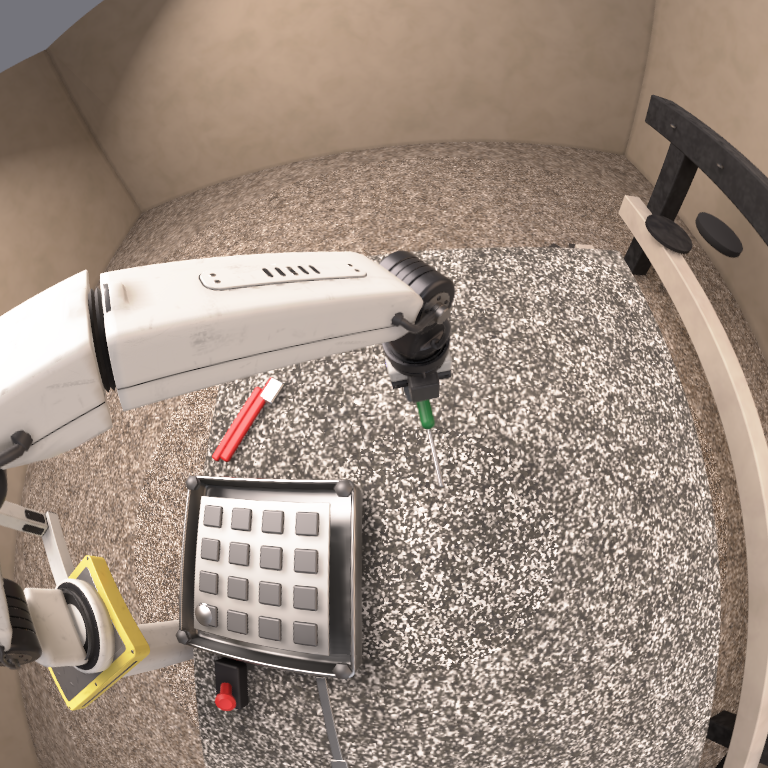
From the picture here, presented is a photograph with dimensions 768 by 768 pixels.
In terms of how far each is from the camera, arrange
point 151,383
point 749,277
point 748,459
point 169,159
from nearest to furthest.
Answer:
point 151,383 → point 748,459 → point 749,277 → point 169,159

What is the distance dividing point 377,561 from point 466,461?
0.707 ft

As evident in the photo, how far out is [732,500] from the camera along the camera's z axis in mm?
987

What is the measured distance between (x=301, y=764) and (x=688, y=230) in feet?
11.555

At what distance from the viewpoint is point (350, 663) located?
14.72 inches

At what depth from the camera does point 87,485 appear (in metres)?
1.476

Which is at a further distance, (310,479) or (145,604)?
(145,604)

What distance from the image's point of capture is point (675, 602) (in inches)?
14.14

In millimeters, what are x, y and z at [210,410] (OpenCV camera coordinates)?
(-874, 134, 1589)

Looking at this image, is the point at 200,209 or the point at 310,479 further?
the point at 200,209

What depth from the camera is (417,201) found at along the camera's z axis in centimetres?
214.8

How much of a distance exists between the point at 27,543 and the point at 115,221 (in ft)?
10.268

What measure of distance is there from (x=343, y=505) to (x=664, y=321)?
1.978m

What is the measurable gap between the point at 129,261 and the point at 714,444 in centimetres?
446.8

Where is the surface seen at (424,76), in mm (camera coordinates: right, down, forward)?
(330, -2506, 2016)

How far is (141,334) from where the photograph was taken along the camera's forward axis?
11.6 cm

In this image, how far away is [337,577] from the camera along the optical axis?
47.6cm

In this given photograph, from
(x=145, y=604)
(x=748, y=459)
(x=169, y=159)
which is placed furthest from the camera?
(x=169, y=159)

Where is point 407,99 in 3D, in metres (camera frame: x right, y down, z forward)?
(0.198, -2.399, 2.219)

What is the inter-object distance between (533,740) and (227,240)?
2929 mm

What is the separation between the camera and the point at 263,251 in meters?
2.112

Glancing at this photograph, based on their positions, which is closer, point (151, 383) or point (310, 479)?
point (151, 383)

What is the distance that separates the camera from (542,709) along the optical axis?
1.078ft
